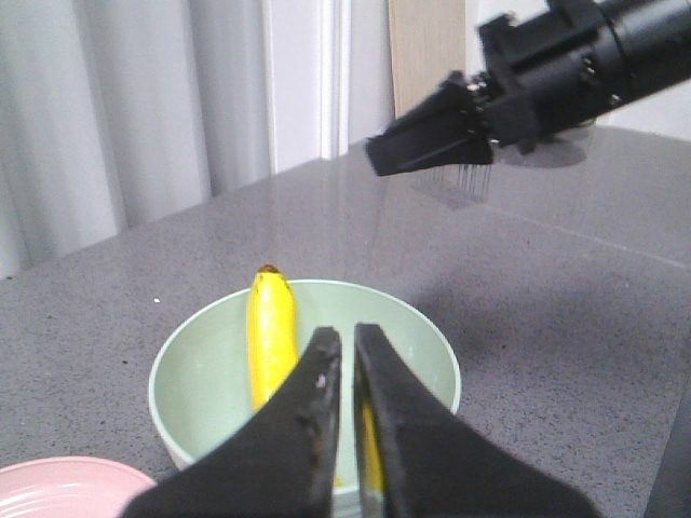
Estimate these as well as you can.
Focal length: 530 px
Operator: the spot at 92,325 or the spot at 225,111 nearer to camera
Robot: spot at 92,325
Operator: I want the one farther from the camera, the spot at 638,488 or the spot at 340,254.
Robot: spot at 340,254
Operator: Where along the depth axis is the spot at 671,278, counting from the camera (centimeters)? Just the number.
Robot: 66.5
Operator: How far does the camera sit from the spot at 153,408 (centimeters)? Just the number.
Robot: 30.4
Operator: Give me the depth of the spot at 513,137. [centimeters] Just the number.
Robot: 27.4
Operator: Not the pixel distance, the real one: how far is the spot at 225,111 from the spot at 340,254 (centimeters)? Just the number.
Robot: 28.7
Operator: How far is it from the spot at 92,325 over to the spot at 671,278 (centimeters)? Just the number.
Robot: 66.3
